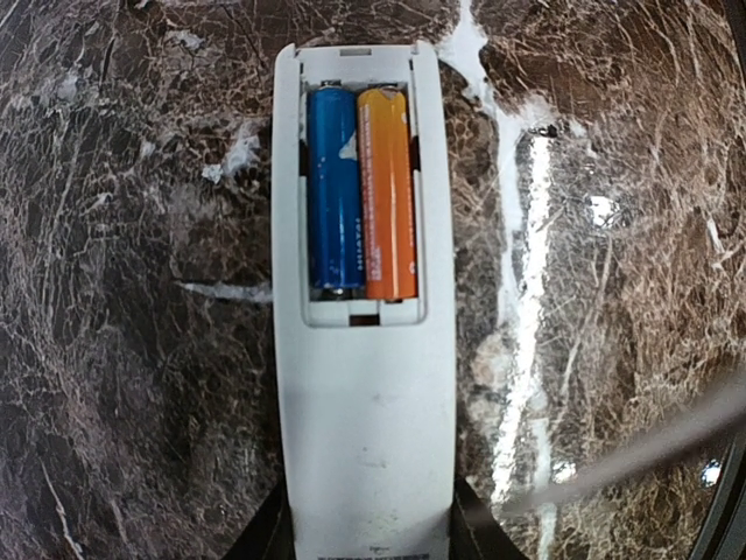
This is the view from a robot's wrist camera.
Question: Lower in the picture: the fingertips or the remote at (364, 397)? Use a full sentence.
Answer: The fingertips are lower in the picture.

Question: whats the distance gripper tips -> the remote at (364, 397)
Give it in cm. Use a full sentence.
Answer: The gap from the gripper tips to the remote at (364, 397) is around 3.7 centimetres.

